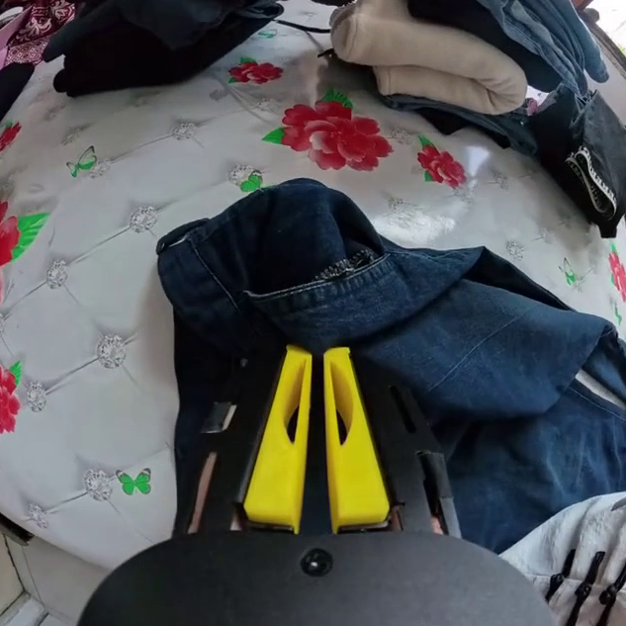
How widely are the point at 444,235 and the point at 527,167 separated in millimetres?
335

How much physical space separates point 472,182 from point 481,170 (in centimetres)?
4.6

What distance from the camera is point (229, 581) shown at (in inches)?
1.46

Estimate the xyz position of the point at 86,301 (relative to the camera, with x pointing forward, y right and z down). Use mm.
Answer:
(237, -238, -19)

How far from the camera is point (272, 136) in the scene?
0.316 m

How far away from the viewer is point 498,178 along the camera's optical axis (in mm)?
380

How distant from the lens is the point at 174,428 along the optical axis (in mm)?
229

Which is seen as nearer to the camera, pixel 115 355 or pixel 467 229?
pixel 115 355

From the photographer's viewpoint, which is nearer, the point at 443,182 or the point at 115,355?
the point at 115,355

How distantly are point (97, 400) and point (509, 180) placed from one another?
0.663 m

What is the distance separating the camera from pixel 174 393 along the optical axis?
23.6cm

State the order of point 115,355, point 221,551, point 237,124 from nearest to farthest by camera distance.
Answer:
point 221,551, point 115,355, point 237,124

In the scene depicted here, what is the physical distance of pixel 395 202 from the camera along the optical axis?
322mm

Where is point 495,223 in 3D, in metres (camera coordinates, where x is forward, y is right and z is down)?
(0.352, 0.269, -0.141)

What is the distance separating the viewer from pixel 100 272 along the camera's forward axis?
0.808ft

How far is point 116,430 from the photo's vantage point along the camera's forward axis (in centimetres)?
21.5

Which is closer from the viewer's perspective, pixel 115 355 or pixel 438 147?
pixel 115 355

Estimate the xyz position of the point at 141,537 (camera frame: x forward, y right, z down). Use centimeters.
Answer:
(18.8, -17.7, 21.8)

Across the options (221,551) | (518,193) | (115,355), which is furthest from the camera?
(518,193)

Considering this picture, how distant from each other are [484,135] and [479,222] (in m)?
0.226

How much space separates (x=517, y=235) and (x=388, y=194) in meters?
0.228

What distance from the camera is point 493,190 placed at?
369mm

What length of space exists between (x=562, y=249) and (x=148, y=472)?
2.278 ft
